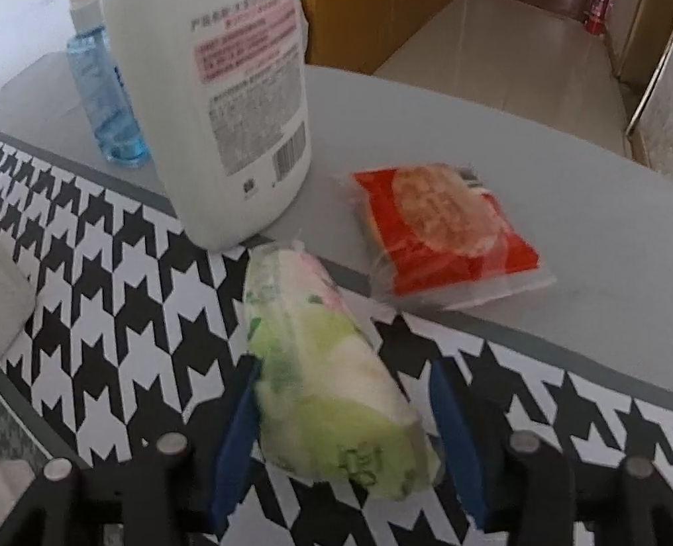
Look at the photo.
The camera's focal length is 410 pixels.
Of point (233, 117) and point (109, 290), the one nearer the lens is point (233, 117).
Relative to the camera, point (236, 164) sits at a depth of 15 cm.
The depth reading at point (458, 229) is 15 cm.
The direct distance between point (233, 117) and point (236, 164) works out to 2 cm.
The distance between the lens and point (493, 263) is 14 cm.
